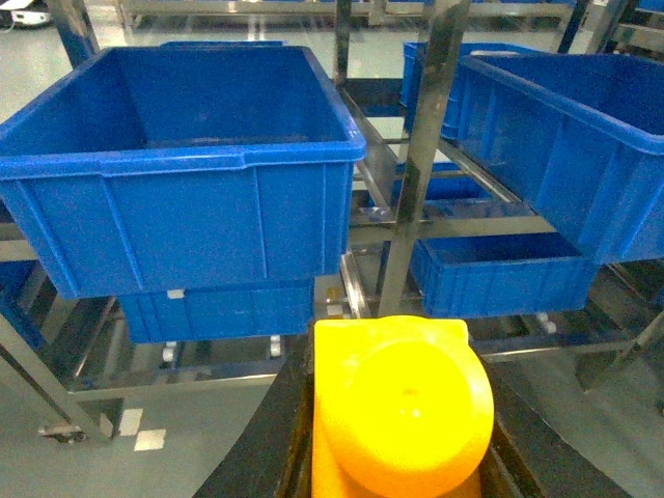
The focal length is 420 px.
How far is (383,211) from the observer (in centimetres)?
64.7

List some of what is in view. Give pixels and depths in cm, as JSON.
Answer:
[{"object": "yellow block", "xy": [400, 405], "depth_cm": 6.5}]

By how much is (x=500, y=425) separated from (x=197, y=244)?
404 mm

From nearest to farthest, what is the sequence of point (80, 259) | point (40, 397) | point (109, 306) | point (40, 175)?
point (40, 175), point (80, 259), point (40, 397), point (109, 306)

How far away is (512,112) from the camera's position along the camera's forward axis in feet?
2.23

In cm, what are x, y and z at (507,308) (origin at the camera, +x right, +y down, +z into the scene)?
(42.3, 12.6, 104.7)

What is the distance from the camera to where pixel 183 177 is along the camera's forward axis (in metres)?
0.38

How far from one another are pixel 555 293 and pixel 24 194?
1.06 meters

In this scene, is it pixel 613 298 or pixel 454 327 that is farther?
pixel 613 298

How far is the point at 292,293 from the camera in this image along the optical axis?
913mm

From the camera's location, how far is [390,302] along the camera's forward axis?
0.77 meters

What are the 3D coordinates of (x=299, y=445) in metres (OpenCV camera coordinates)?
(-0.007, 0.035, 0.077)

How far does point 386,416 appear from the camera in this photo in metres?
0.06

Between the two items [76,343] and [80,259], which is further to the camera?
[76,343]

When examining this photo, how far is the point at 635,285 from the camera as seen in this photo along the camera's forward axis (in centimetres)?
111.5

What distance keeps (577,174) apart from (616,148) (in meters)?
0.07

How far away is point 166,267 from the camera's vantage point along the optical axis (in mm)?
448

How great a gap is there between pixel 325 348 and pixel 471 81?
84.7 centimetres
